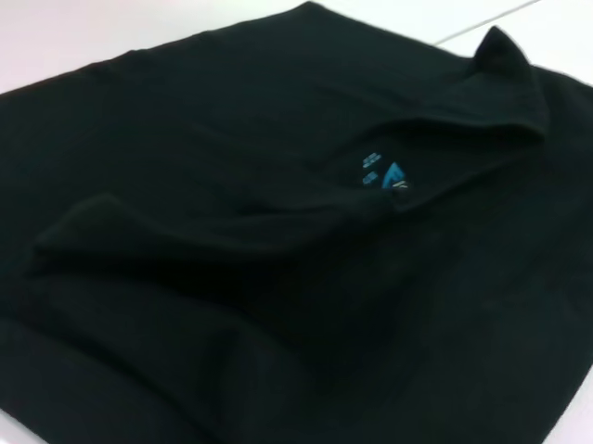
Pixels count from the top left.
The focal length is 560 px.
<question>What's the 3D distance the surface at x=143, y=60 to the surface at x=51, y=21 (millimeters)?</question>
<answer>Somewhere around 139 millimeters.</answer>
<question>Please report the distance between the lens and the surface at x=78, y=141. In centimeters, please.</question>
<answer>Around 38.9 centimeters.</answer>
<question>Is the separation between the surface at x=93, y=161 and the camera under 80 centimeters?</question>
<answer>yep</answer>
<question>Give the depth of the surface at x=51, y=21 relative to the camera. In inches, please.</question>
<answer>Somewhere near 21.6 inches.</answer>
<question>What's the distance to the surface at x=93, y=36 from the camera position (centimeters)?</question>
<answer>About 52.9 centimeters from the camera.</answer>
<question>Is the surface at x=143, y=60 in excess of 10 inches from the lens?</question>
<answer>yep</answer>
